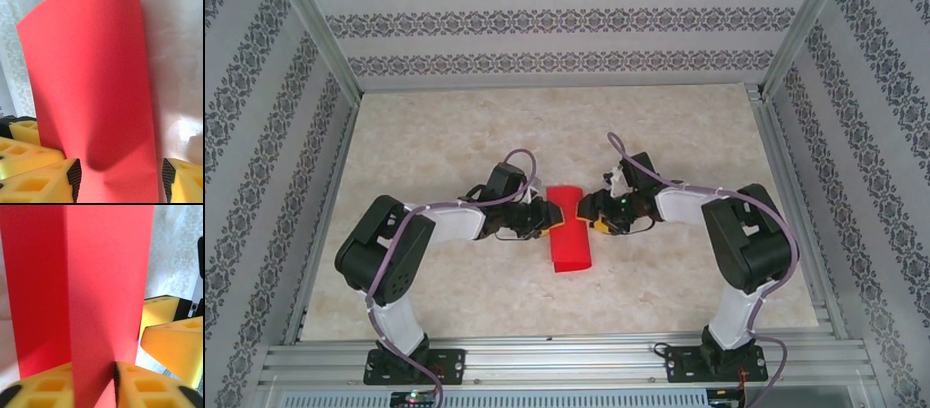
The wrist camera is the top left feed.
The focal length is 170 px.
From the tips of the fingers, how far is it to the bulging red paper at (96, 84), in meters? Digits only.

0.05

